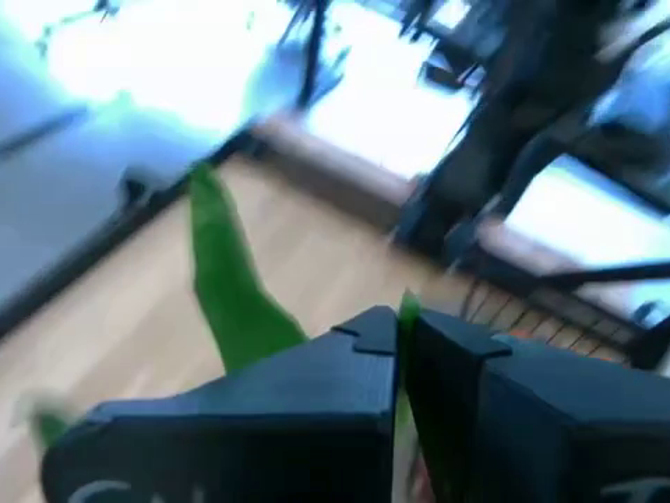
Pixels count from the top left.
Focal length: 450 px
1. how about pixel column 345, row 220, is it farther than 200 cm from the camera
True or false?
False
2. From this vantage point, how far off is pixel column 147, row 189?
Roughly 71.1 cm
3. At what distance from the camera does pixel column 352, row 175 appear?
Roughly 85.1 cm
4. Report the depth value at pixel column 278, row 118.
Roughly 93.7 cm
